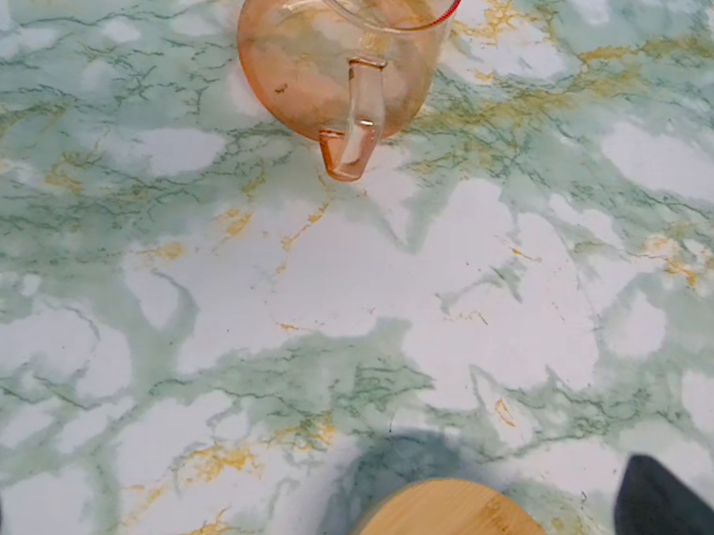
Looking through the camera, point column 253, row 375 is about 28.1 cm away.
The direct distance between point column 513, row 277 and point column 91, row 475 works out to 20.7 cm.
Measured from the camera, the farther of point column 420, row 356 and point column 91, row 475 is point column 420, row 356.
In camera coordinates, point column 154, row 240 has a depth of 27.9 cm.
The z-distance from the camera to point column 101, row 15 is 29.3 cm.
